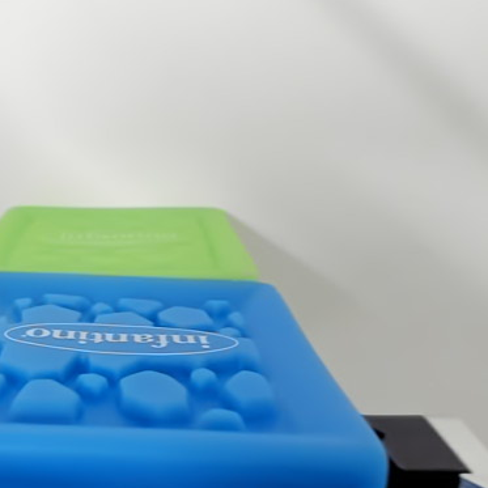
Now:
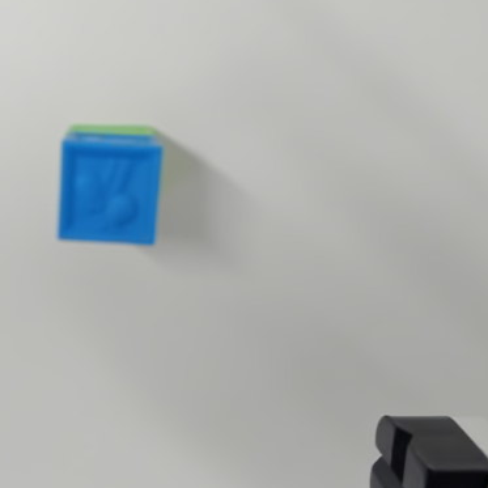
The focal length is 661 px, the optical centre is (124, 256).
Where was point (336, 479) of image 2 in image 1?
out of view
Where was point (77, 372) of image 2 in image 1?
out of view
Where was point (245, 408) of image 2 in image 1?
out of view
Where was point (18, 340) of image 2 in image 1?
out of view
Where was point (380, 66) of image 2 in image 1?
out of view
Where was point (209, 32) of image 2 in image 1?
out of view
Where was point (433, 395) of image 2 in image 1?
out of view
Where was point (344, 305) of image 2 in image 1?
out of view
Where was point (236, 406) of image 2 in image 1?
out of view
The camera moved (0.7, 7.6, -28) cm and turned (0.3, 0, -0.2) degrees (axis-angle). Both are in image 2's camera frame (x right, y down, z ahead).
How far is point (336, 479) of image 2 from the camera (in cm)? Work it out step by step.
In image 1: out of view, so can't triangulate
Depth ≈ 51.4 cm
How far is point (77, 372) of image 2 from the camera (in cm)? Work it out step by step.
In image 1: out of view, so can't triangulate
Depth ≈ 48.7 cm
